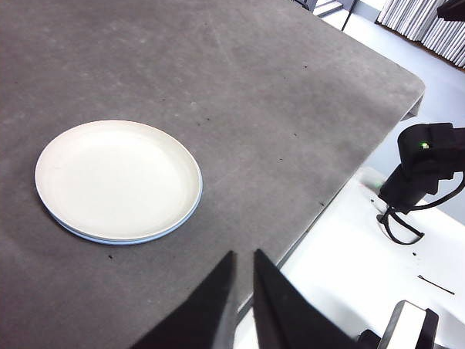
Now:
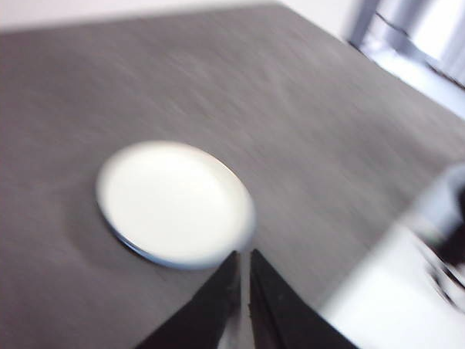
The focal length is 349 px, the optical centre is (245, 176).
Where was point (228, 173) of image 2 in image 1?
[178, 145]
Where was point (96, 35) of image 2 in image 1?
[20, 8]
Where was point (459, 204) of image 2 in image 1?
[403, 154]
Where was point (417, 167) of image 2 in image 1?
[367, 122]
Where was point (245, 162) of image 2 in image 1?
[196, 133]
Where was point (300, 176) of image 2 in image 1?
[253, 142]
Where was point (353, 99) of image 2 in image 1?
[303, 59]
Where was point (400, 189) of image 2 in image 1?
[352, 146]
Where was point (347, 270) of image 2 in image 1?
[304, 230]
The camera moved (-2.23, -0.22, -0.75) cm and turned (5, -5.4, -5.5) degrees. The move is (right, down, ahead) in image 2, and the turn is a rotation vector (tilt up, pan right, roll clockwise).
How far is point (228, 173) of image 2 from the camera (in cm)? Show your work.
In image 1: (178, 145)
Lens distortion: small
Without the rotation = (178, 145) rotated by (-5, 5.4, 5.5) degrees = (214, 171)
Disparity in x = 214 - 228 = -14 px
Pixels from centre = 214 - 245 = -31 px
Depth = (focal length * move right - pixels from centre * move ahead) / disparity = (349 * (-2.23) - (-31) * (-0.75)) / (-14) = (-778.27 - 23.25) / (-14) = -801.52 / (-14) = 57.3 cm
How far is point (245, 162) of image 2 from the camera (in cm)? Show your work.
In image 1: (196, 133)
Lens distortion: small
Without the rotation = (196, 133) rotated by (-5, 5.4, 5.5) degrees = (232, 161)
Disparity in x = 232 - 245 = -13 px
Pixels from centre = 232 - 245 = -13 px
Depth = (focal length * move right - pixels from centre * move ahead) / disparity = (349 * (-2.23) - (-13) * (-0.75)) / (-13) = (-778.27 - 9.75) / (-13) = -788.02 / (-13) = 60.6 cm
